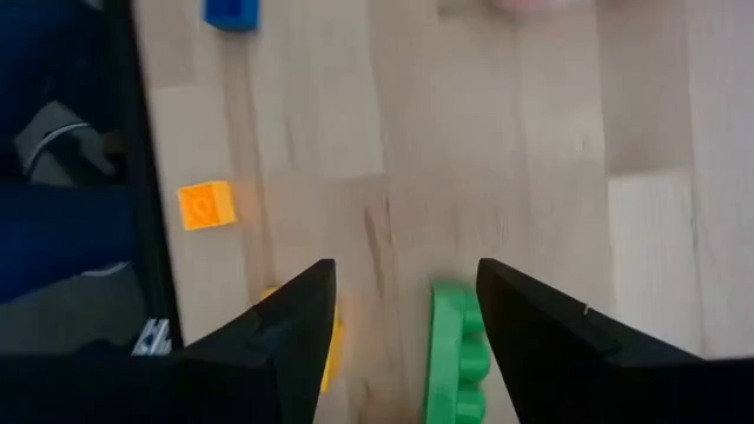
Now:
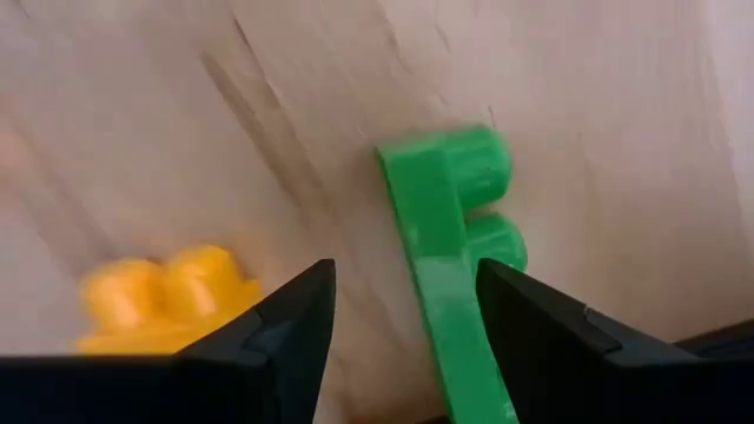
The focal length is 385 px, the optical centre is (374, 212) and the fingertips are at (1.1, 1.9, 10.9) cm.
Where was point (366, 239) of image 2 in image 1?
[410, 329]
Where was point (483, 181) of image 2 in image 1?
[478, 323]
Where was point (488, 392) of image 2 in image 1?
out of view
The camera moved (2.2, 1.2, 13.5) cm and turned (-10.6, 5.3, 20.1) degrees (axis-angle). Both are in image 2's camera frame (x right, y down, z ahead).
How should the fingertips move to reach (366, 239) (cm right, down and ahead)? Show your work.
In image 1: (410, 329)
Lens distortion: small
Corrected for the turn = (410, 329) rotated by (10.6, -5.3, -20.1) degrees = (399, 243)
Disparity in x = 399 - 366 = 33 px
Pixels from centre = 399 - 374 = 25 px
Depth = (focal length * move right - pixels from centre * move ahead) / disparity = (385 * 2.2 - 25 * 13.5) / 33 = (847 - 337.5) / 33 = 509.5 / 33 = 15.4 cm
Right of the camera = (x - centre x) * depth / focal length = (366 - 374) * 15.4 / 385 = -0.3 cm
Down from the camera = (y - centre y) * depth / focal length = (239 - 212) * 15.4 / 385 = 1.1 cm
Offset = (right, down, depth) - fingertips = (-0.3, 1.1, 15.4) - (1.1, 1.9, 10.9) = (-1.4, -0.8, 4.5) cm
Between the fingers? no
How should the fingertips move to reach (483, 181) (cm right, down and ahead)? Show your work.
In image 1: (478, 323)
Lens distortion: small
Corrected for the turn = (478, 323) rotated by (10.6, -5.3, -20.1) degrees = (457, 215)
Disparity in y = 215 - 181 = 34 px
Pixels from centre = 215 - 212 = 3 px
Depth = (focal length * move down - pixels from centre * move ahead) / disparity = (385 * 1.2 - 3 * 13.5) / 34 = (462 - 40.5) / 34 = 421.5 / 34 = 12.4 cm
Right of the camera = (x - centre x) * depth / focal length = (483 - 374) * 12.4 / 385 = 3.5 cm
Down from the camera = (y - centre y) * depth / focal length = (181 - 212) * 12.4 / 385 = -1.0 cm
Offset = (right, down, depth) - fingertips = (3.5, -1.0, 12.4) - (1.1, 1.9, 10.9) = (2.4, -2.9, 1.5) cm
Between the fingers? no
